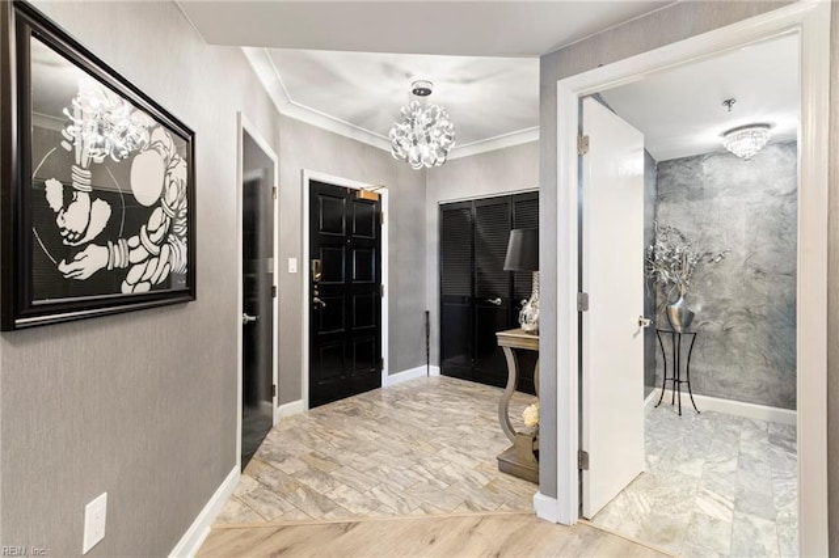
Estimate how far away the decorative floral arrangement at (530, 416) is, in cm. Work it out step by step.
Edge pixels: (531, 403), (532, 427)
Physical span ≈ 14.2 cm
Span in the image = √((532 - 531)² + (427 - 403)²) = 24 px
Focal length ≈ 420 px
Distance from the camera = focal length × physical span / span in the image = 420 × 14.2 / 24 = 248.5 cm
